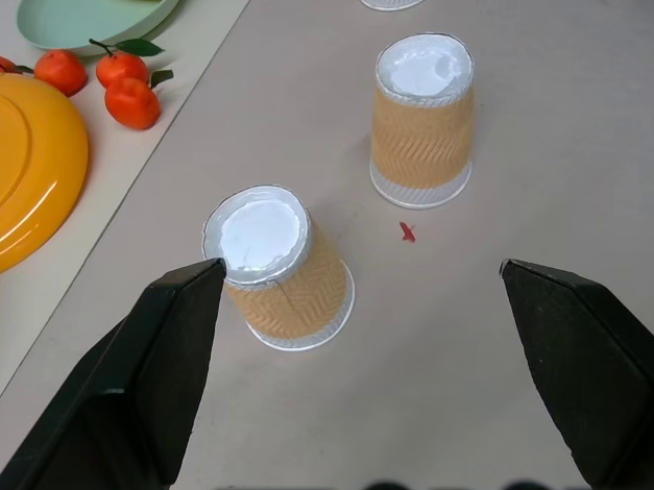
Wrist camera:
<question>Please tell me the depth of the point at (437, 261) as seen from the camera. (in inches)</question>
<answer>10.1 in</answer>
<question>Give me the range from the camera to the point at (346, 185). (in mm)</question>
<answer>293 mm</answer>
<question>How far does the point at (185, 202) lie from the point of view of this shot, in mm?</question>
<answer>313 mm</answer>
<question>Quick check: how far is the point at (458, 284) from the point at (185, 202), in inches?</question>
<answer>8.1 in</answer>
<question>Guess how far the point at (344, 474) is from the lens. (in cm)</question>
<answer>21.1 cm</answer>
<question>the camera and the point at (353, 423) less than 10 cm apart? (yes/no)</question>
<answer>No</answer>
